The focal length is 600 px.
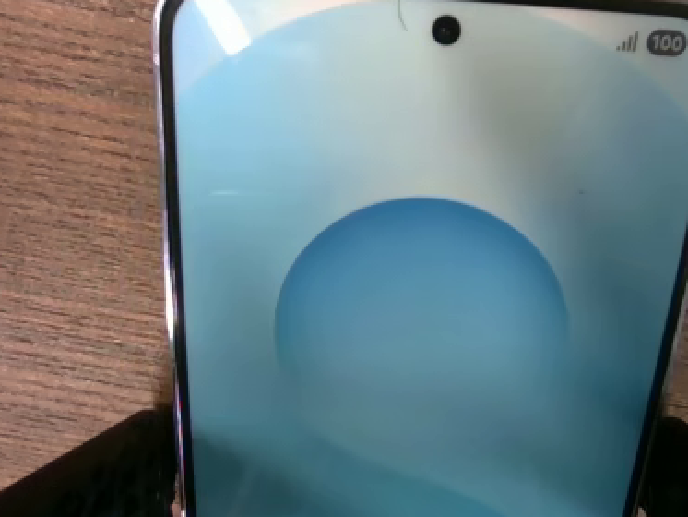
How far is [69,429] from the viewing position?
10.5 centimetres

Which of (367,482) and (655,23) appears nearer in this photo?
(655,23)

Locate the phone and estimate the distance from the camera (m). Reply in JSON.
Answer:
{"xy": [425, 268], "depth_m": 0.079}

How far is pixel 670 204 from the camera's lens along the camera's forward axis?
74mm

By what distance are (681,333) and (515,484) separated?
0.111 ft

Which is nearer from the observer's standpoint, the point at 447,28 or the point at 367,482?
the point at 447,28

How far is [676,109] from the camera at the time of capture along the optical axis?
2.79 inches

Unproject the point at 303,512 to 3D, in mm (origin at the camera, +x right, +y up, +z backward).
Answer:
(-6, -39, -94)

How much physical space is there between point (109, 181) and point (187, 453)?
4.2 cm

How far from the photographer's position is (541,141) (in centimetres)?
7.3

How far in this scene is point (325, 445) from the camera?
0.090 meters

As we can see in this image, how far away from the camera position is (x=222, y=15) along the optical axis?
7.4 cm

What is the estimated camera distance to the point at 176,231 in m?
0.084

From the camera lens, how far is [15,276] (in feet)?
0.317

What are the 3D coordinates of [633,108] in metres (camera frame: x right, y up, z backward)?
(0.037, 0.019, -0.071)

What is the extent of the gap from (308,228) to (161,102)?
0.025 meters

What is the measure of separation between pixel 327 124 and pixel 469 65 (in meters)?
0.019
